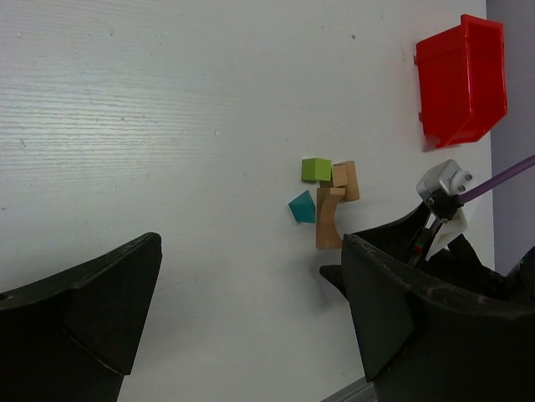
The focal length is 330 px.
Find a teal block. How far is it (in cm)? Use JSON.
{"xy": [303, 208], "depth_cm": 38.9}
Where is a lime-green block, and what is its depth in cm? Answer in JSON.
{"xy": [314, 169], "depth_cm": 38.3}
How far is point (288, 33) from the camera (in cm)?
38.6
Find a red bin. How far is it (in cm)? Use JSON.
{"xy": [460, 62], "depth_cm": 46.3}
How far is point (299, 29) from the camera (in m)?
0.39
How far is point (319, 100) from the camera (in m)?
0.41
